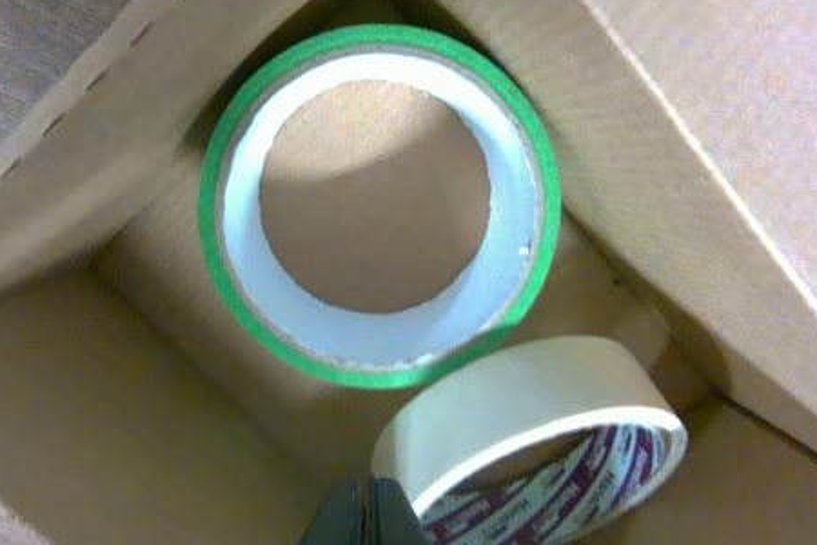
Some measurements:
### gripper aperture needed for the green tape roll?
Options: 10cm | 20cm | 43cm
10cm

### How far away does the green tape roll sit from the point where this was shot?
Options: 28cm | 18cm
18cm

